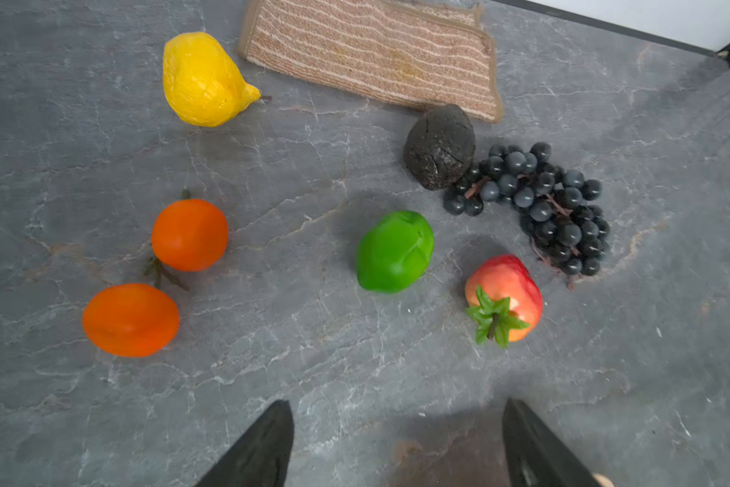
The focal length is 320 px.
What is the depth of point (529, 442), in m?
0.076
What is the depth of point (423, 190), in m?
0.290
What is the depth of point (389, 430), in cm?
22.8
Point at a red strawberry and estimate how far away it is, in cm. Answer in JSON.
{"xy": [507, 289], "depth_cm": 23.3}
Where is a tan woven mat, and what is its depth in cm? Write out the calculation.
Position in the image: (371, 49)
Endpoints: (246, 10), (495, 69)
Apparent size = √((495 − 246)² + (69 − 10)²) = 256 px
Physical size ≈ 24.7 cm
Distance from the camera = focal length × physical size / apparent size = 320 × 24.7 / 256 = 30.9 cm
